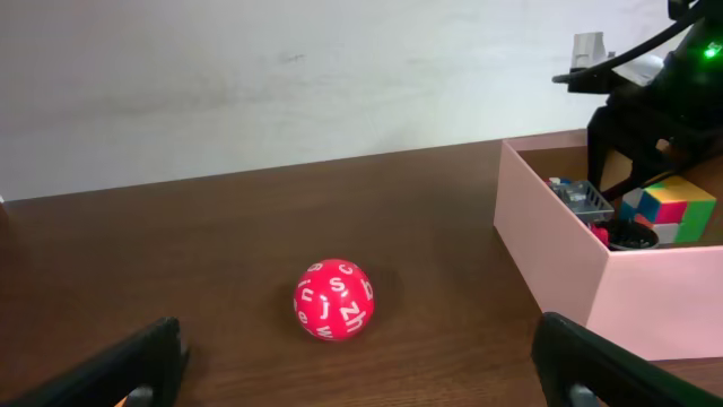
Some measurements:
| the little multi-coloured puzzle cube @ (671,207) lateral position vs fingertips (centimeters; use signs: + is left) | -29 |
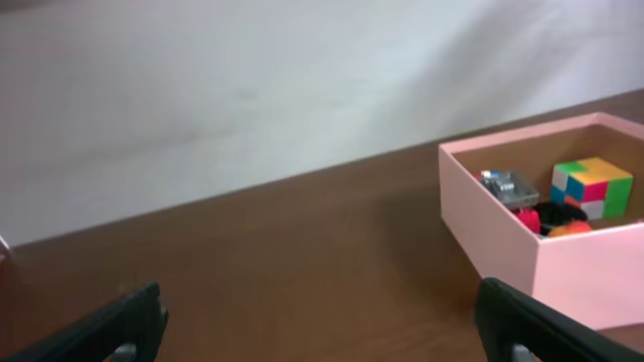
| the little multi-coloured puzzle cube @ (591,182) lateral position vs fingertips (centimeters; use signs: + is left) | -28 |
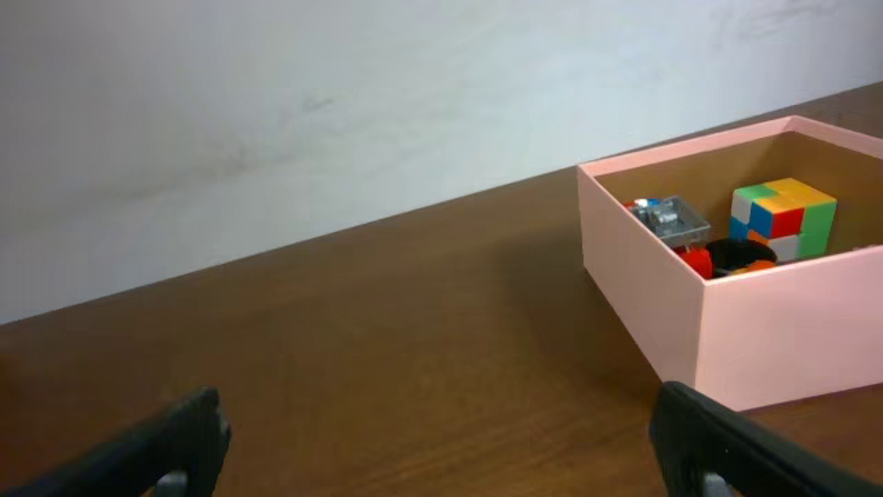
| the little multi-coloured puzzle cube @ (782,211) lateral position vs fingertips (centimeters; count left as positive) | -27 |
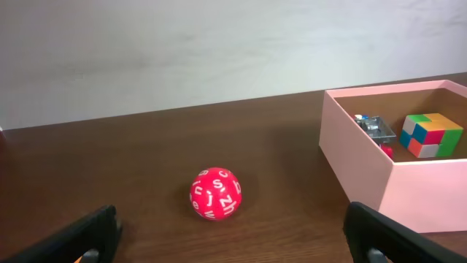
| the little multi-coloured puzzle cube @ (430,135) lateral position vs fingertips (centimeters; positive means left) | -29 |
